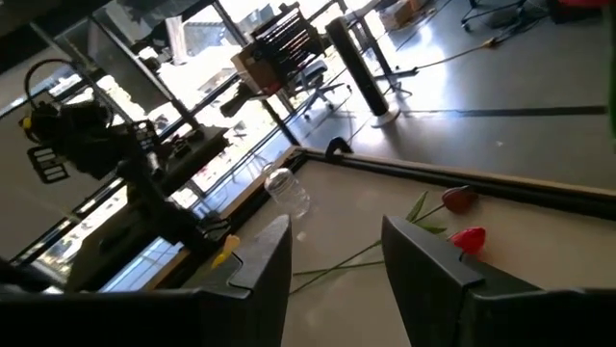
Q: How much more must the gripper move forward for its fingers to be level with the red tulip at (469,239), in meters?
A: That'd be 0.222 meters.
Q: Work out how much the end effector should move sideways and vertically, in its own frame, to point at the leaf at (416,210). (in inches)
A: It's 6.0 inches right and 6.8 inches down.
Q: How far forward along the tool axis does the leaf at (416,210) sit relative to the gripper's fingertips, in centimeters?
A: 34.7 centimeters from the fingertips.
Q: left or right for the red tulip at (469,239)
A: I'm going with right.
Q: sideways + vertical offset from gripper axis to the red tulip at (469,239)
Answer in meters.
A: You'd move 0.174 meters right and 0.148 meters down.
